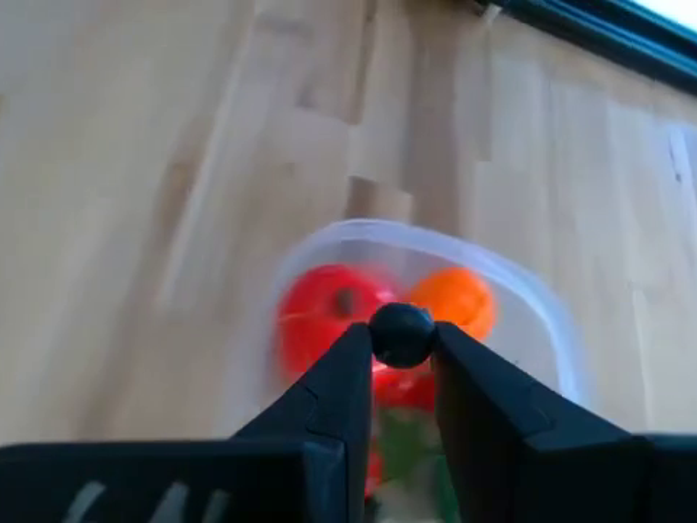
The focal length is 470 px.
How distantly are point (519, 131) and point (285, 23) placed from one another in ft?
0.641

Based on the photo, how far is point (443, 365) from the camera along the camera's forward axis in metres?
0.090

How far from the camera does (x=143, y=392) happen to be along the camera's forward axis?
21.6 cm

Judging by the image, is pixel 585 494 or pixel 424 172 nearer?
pixel 585 494

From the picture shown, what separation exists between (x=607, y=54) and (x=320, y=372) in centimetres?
50.9

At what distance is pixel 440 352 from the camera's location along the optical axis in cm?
9.1

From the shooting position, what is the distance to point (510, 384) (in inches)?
2.87

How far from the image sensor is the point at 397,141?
0.324 m

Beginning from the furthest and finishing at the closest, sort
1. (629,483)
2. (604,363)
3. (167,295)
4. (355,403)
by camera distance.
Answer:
(604,363) > (167,295) > (355,403) > (629,483)

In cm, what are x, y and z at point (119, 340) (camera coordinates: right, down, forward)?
(-10.7, 3.7, 22.1)

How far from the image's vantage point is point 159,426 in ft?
0.700

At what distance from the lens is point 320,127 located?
30.7cm

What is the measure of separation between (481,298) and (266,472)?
208mm

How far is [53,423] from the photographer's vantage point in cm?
20.1

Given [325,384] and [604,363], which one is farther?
[604,363]

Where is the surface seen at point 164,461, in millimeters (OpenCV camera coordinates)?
(-14, 15, 36)

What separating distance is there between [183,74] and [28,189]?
111 mm

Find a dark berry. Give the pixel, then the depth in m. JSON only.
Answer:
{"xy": [400, 333], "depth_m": 0.104}
